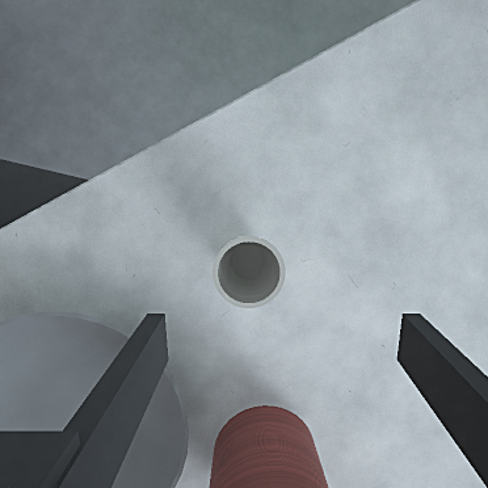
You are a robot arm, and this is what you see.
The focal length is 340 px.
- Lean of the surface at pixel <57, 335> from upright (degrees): 55
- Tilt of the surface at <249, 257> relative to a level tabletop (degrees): 0
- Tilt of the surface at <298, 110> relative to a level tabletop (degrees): 0
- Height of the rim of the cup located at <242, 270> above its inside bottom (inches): 2
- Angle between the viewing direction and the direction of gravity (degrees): 5
